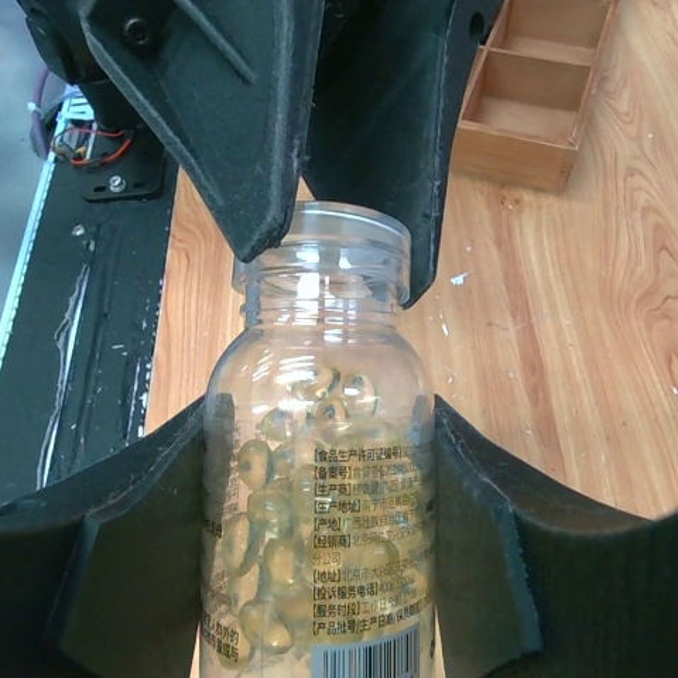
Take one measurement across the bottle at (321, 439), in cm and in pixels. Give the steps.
Real span ≈ 4.6 cm
Opposite edges: (205, 439), (431, 439)
Span in pixels = 431 - 205 = 226 px
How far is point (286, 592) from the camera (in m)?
0.10
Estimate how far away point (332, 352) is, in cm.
10.7
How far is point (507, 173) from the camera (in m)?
0.42
